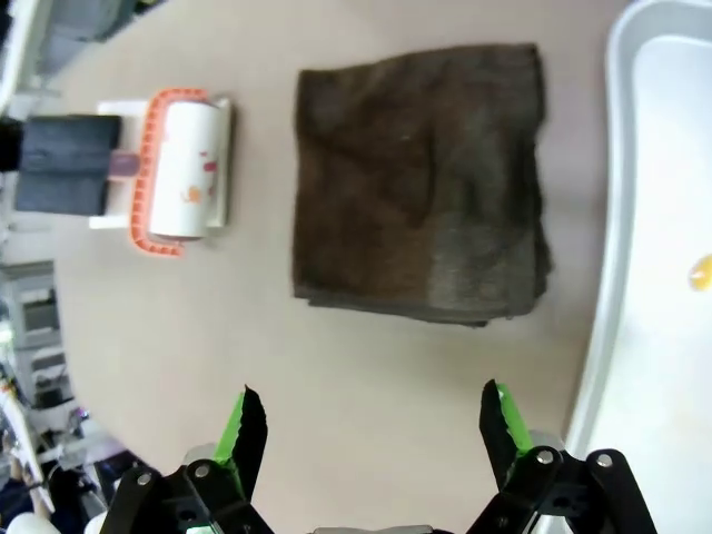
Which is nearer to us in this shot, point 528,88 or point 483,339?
point 528,88

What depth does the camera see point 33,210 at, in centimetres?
25.5

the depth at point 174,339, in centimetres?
39.2

